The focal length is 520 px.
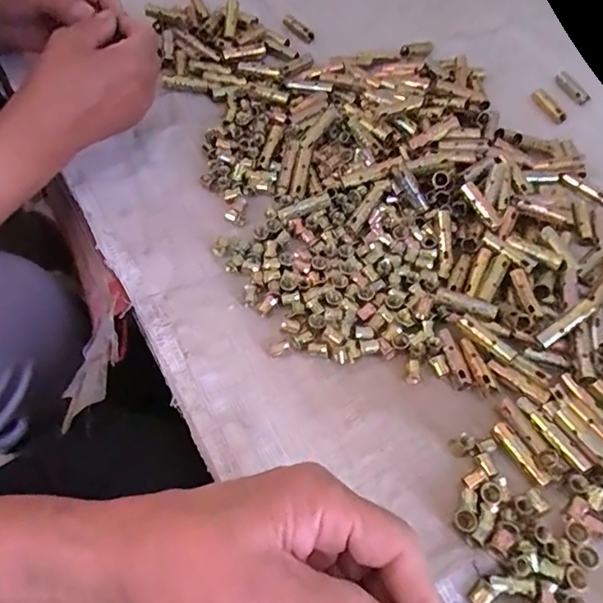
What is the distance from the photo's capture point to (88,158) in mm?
415

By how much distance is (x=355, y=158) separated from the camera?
41.7 cm

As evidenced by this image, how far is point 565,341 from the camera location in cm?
34.3

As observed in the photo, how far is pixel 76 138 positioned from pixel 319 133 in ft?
0.60

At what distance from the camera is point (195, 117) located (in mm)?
464

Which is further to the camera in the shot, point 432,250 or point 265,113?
point 265,113

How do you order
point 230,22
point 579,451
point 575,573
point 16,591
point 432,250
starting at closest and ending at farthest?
point 16,591, point 575,573, point 579,451, point 432,250, point 230,22

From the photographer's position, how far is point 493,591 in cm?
26.2

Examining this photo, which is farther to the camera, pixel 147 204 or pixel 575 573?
pixel 147 204

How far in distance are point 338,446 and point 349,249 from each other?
146 millimetres

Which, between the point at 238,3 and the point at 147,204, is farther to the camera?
the point at 238,3

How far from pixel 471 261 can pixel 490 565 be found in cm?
20.0

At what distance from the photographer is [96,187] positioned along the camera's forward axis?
1.332ft

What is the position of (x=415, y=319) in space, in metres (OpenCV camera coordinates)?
(0.077, 0.012, 0.352)

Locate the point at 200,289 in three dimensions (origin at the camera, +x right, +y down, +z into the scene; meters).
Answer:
(-0.070, -0.008, 0.363)

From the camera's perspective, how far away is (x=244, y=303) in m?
0.36

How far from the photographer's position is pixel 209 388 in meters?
0.32

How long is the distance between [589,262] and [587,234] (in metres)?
0.03

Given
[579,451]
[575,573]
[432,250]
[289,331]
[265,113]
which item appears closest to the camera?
[575,573]

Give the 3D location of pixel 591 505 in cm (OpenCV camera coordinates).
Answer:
(16.0, 11.2, 28.6)

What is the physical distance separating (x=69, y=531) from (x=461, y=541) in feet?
0.65

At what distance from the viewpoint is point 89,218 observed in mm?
383

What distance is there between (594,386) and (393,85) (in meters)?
0.31
